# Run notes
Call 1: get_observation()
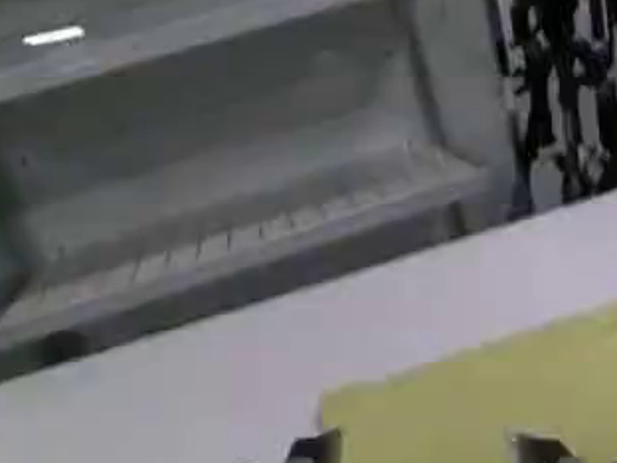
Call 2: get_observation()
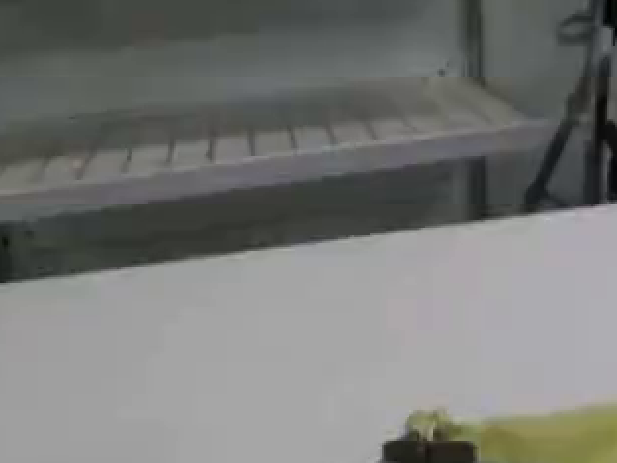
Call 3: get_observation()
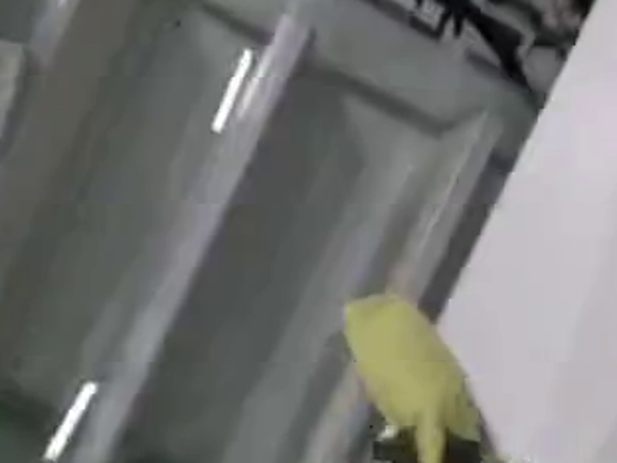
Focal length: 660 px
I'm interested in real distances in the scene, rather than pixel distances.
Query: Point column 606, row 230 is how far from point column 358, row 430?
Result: Approximately 74.5 cm
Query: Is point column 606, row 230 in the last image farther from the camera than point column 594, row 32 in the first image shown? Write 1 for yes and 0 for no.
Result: 0
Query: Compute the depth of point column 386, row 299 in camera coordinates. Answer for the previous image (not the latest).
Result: Approximately 38.1 cm
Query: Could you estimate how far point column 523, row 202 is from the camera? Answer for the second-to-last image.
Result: Approximately 138.5 cm
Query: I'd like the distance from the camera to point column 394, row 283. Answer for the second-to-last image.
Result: Approximately 39.7 cm
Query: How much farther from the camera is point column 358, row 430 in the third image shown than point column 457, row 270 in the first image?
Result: 45.6 cm
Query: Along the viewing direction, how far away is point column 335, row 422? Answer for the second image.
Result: Approximately 28.9 cm
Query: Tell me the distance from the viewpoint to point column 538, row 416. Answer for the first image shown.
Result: Approximately 37.7 cm
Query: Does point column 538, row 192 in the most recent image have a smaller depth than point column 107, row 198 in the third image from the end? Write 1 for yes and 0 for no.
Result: 1
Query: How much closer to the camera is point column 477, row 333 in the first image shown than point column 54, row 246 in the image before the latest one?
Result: 75.4 cm
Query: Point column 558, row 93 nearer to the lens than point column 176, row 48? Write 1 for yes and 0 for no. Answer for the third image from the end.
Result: 0
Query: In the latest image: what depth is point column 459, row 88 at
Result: Approximately 111.6 cm
